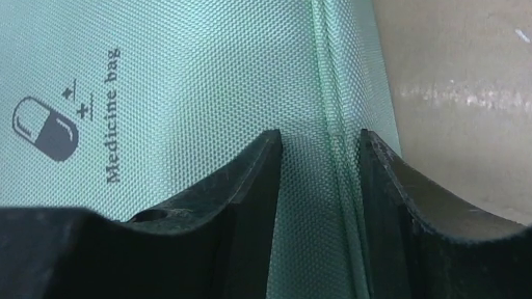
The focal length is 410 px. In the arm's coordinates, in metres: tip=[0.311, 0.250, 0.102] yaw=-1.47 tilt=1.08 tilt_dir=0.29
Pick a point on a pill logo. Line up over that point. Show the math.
Pill logo: at (37, 124)
Going straight down, the gripper lands at: (316, 140)
Gap right in the image ~ -0.135 m
Gap up in the image ~ 0.009 m
Image right, in the arm's axes = (cos(yaw), sin(yaw)) = (cos(-1.47), sin(-1.47)) = (0.101, -0.995)
Image up, in the arm's axes = (-sin(yaw), cos(yaw)) = (0.995, 0.101)
Move = gap right * image right + gap up * image up = -0.135 * (0.101, -0.995) + 0.009 * (0.995, 0.101) = (-0.005, 0.135) m
Target = tip + move = (0.311, 0.250) + (-0.005, 0.135) = (0.306, 0.385) m
Distance to move = sqrt((-0.005)**2 + 0.135**2) = 0.135 m
Lined up already (within 0.02 m)? 0.135 >= 0.02, so no
